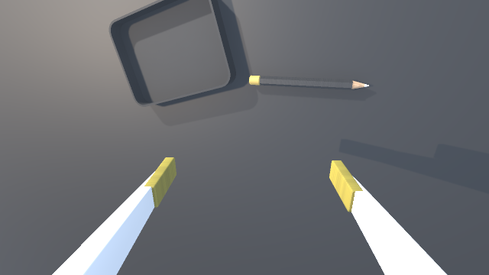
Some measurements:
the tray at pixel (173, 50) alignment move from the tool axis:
8.9 centimeters to the left, 6.9 centimeters up.
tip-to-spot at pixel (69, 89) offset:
25.3 centimeters to the left, 1.6 centimeters up, 18.5 centimeters forward.
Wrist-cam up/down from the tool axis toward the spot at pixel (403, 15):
Up.
